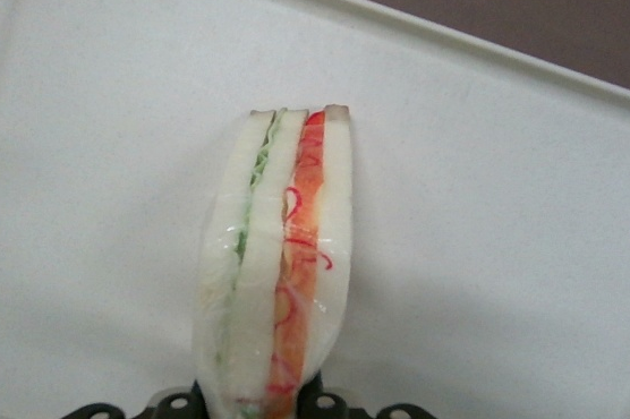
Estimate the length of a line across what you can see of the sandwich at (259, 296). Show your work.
Actual size ≈ 4.6 cm
Endpoints: (197, 290), (345, 306)
Size in the image = √((345 − 197)² + (306 − 290)²) = 149 px
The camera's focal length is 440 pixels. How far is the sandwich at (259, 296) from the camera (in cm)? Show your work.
Depth = focal length × actual size / size in the image = 440 × 4.6 / 149 = 13.6 cm
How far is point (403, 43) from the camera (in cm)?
20.5
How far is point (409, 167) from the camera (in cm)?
21.0
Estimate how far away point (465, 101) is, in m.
0.207
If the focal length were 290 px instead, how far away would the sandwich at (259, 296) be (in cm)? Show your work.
Depth = focal length × actual size / size in the image = 290 × 4.6 / 149 = 9.0 cm
